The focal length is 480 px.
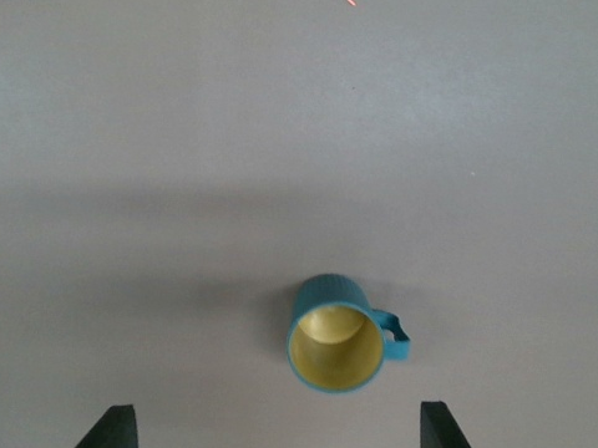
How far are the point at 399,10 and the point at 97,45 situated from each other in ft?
0.90

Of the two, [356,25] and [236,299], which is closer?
[356,25]

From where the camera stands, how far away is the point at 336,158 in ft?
1.50

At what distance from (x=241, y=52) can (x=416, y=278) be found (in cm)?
27.1

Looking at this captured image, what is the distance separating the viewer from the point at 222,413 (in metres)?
0.51

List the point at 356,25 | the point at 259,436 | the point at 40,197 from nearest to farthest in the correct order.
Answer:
the point at 356,25, the point at 40,197, the point at 259,436

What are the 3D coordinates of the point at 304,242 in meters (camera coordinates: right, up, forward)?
(0.006, -0.018, 0.473)

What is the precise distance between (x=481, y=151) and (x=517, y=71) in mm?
77

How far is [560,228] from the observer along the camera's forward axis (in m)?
0.46

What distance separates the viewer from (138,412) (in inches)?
20.18

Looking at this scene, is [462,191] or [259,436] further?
[259,436]

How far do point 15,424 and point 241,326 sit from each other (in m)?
0.28

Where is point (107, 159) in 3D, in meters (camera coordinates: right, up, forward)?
(-0.182, 0.061, 0.465)

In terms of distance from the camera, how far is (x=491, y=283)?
47.2 cm

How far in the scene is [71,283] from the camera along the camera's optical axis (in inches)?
19.25

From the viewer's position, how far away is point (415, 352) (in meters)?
0.49

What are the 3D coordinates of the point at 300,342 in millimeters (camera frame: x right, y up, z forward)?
(2, -115, 464)

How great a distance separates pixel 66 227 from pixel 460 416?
1.470 feet

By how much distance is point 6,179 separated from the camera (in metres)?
0.47

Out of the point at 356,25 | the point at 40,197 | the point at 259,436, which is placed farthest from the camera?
the point at 259,436

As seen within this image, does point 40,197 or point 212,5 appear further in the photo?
point 40,197

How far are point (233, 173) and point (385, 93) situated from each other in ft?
0.53

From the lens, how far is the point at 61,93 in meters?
0.46
